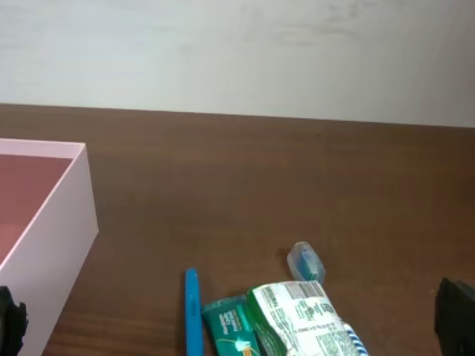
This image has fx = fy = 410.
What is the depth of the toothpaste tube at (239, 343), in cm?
26.6
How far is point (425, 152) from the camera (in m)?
0.53
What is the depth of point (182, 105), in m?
0.62
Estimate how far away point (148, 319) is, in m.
0.29
